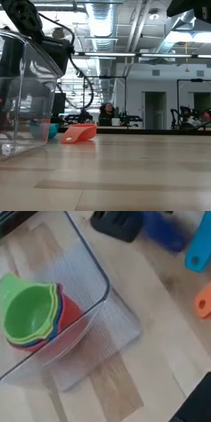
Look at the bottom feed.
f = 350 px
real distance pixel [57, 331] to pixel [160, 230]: 18 centimetres
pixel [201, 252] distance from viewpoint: 40 centimetres
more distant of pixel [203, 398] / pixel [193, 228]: pixel [193, 228]
